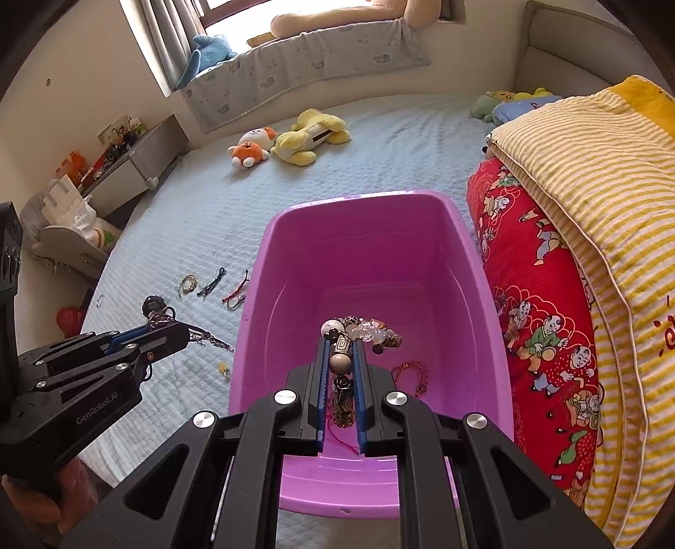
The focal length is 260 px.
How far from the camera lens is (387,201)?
0.33 meters

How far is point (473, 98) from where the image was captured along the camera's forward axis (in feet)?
2.77

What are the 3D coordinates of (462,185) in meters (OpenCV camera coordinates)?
(0.308, -0.258, 0.562)

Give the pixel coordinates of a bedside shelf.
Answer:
(127, 169)

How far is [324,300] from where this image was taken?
1.549ft

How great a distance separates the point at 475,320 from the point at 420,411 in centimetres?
20.7

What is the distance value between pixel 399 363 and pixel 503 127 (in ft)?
1.39

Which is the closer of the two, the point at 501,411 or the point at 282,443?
the point at 282,443

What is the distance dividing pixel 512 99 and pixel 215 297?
47.40 inches

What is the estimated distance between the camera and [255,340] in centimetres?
26.7

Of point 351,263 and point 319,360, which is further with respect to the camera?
point 351,263

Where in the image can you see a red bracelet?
(411, 375)

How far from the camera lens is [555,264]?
0.673ft

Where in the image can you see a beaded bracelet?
[340,363]

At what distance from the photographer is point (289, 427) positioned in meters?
0.07

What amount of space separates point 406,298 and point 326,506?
13.95 inches

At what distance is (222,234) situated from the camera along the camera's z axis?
0.65 meters

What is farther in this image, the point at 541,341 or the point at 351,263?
the point at 351,263

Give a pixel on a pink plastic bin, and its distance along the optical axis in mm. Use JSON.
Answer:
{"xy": [464, 262], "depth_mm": 261}

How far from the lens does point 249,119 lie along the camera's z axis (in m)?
1.03

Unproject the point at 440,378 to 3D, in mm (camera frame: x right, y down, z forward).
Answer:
(154, 136, 357)
